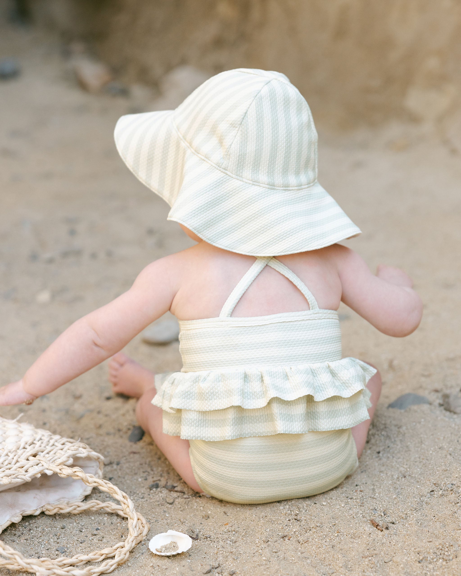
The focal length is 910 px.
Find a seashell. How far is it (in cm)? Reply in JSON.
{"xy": [169, 538], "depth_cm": 94.9}
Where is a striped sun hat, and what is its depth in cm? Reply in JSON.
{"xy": [237, 165], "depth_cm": 97.9}
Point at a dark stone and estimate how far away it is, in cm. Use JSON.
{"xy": [408, 401], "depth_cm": 119.3}
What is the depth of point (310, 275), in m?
1.010
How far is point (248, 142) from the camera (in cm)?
97.4
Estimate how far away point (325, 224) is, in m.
1.006
